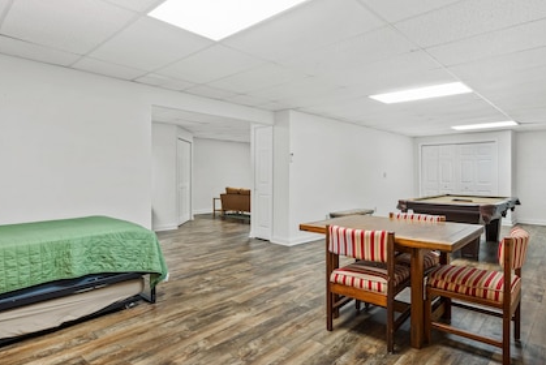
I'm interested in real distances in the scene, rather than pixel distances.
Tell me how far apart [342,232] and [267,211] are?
3.71 metres

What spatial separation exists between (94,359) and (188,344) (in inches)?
22.7

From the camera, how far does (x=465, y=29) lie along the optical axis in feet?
7.91

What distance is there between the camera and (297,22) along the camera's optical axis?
2394 mm

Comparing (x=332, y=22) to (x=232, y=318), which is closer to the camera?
(x=332, y=22)

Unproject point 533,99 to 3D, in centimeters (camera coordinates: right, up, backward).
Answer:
(371, 118, -462)

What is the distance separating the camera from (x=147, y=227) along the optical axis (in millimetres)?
4293

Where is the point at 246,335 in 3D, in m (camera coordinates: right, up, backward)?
(-0.18, -1.12, -2.55)

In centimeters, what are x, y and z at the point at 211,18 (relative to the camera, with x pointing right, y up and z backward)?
(-42, 116, -241)

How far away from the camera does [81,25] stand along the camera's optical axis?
2.58 m

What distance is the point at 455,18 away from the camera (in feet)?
7.40

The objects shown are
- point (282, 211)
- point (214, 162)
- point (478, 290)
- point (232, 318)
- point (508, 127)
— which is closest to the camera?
point (478, 290)

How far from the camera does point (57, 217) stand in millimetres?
3606

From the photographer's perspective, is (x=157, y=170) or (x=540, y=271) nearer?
(x=540, y=271)

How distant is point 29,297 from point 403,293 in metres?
3.13

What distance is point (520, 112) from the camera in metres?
5.57

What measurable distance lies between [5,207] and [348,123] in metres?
5.60

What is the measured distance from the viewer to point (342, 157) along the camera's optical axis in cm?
682

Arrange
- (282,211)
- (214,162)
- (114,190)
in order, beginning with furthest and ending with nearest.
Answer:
1. (214,162)
2. (282,211)
3. (114,190)

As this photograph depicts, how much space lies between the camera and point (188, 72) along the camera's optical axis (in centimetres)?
365

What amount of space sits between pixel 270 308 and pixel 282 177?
3014mm

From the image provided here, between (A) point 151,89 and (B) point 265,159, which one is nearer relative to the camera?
(A) point 151,89

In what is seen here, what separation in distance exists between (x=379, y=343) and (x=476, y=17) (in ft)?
7.69
